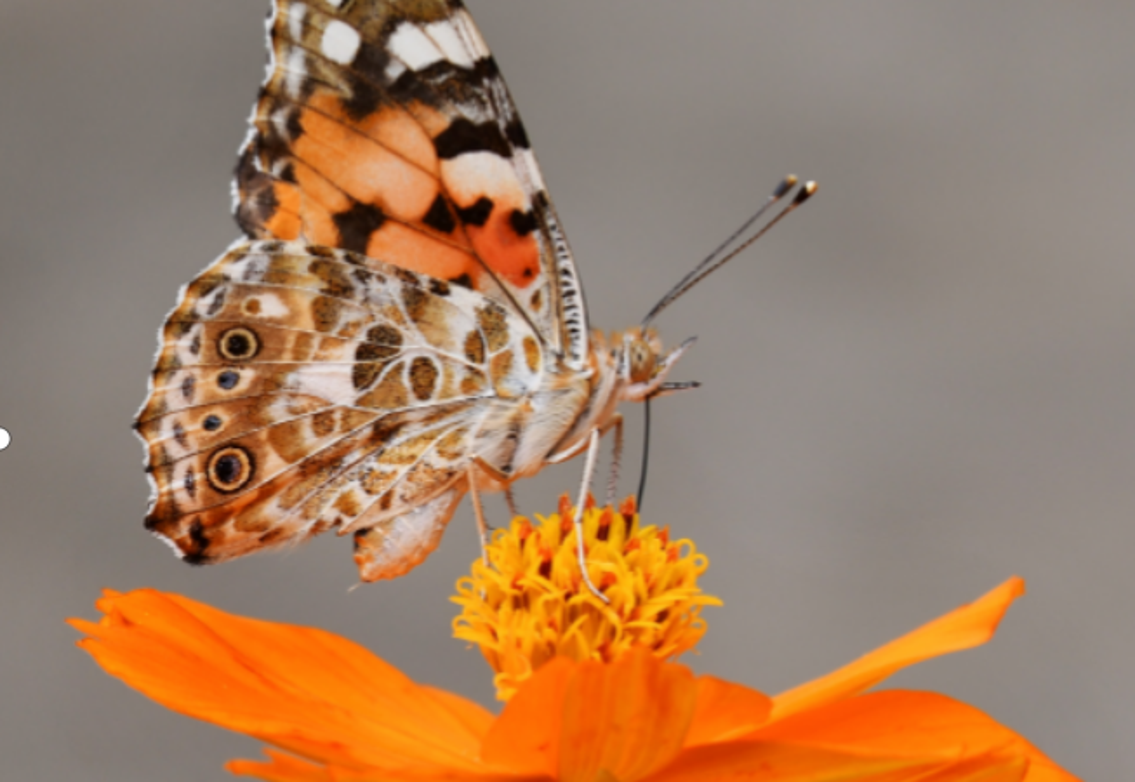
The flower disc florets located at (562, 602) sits 4.1 inches from the camera.
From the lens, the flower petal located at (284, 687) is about 4.0 inches away.
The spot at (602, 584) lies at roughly 4.1 inches from the camera.
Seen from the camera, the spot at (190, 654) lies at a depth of 3.8 inches.
